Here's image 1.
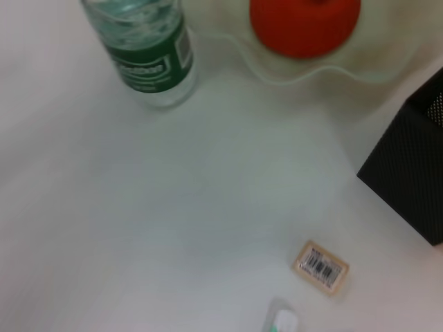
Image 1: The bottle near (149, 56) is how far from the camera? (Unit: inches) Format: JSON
{"estimate_in": 11}
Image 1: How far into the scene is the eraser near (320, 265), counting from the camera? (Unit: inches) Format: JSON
{"estimate_in": 11}
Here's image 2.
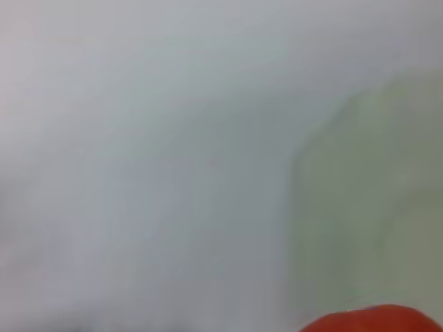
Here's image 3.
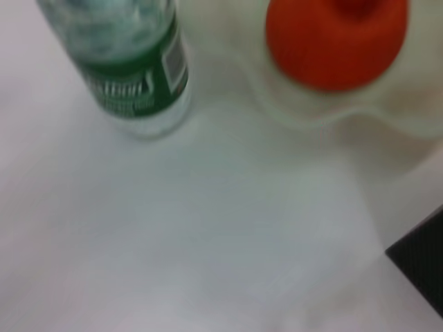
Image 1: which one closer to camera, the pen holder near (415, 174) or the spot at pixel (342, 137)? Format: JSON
{"estimate": "pen holder near (415, 174)"}
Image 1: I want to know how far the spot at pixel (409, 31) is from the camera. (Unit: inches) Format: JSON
{"estimate_in": 14}
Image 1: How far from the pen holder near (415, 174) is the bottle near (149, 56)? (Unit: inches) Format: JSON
{"estimate_in": 7}
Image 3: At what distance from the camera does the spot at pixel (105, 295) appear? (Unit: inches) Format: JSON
{"estimate_in": 9}
